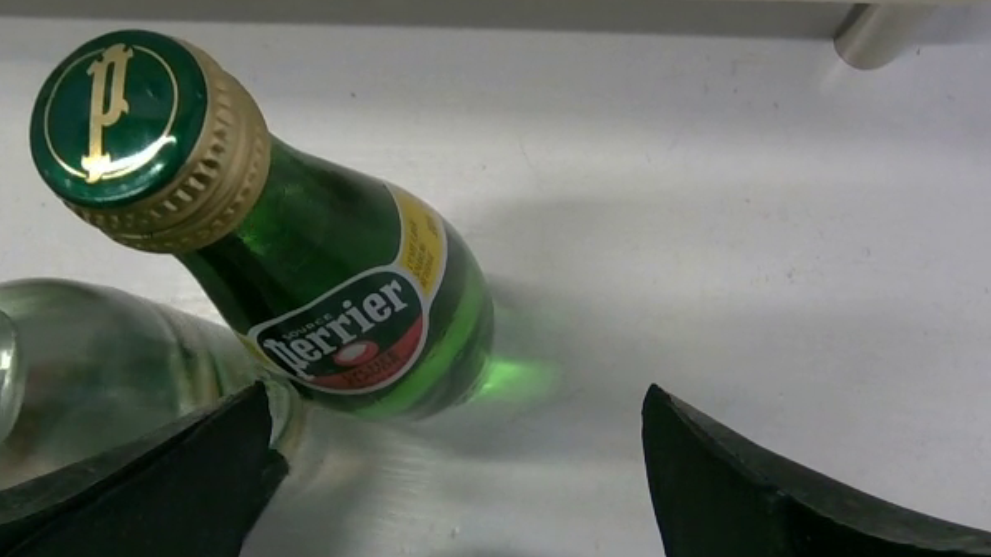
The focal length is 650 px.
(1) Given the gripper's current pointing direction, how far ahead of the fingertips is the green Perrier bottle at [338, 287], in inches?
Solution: 0.2 inches
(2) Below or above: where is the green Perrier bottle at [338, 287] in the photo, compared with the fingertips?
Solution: above
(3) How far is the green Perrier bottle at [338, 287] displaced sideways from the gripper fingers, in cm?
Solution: 2.1 centimetres left
